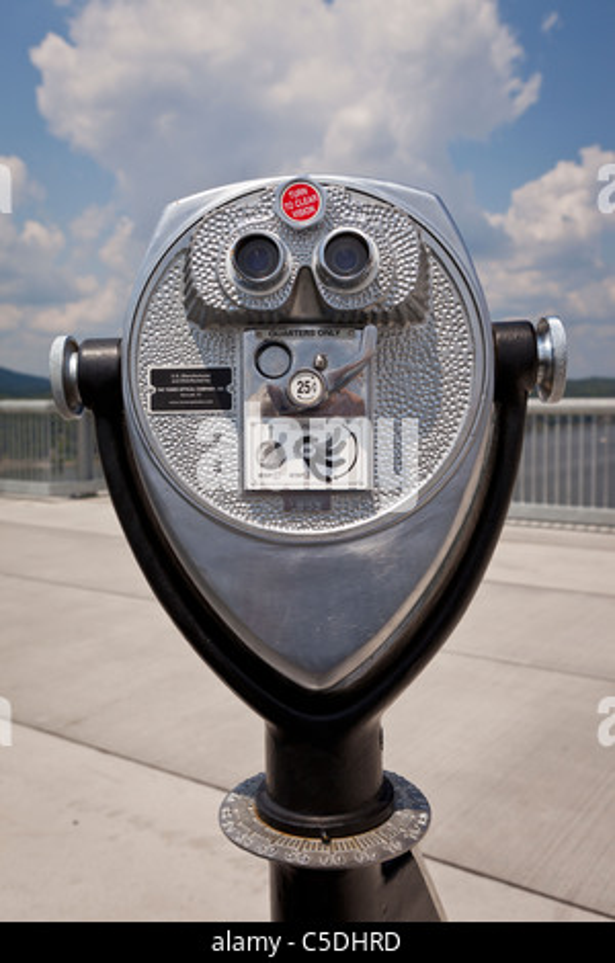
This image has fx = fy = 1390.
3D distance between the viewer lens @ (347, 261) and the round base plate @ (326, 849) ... 45 centimetres
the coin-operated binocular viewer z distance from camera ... 104 centimetres
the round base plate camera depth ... 107 centimetres
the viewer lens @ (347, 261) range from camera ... 105 centimetres
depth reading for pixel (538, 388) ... 113 centimetres
